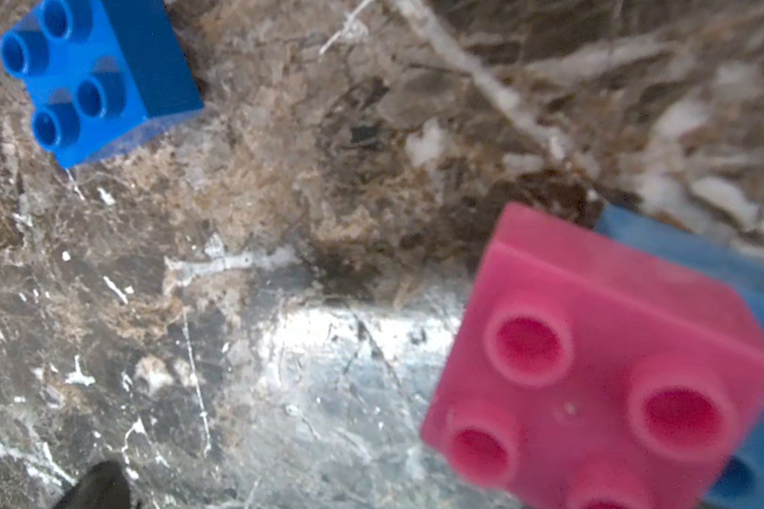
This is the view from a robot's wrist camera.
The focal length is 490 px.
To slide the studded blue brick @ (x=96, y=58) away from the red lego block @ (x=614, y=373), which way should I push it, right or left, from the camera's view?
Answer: left
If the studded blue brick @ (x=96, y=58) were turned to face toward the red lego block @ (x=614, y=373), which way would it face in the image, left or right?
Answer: right
